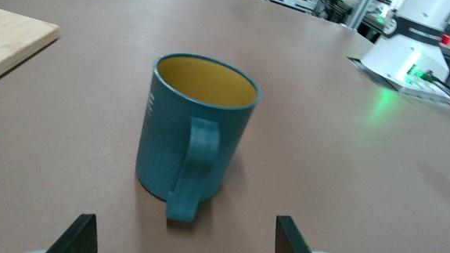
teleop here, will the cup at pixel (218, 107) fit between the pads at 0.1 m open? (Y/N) Y
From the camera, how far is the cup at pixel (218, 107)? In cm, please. 18.4
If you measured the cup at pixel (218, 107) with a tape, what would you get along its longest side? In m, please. 0.117
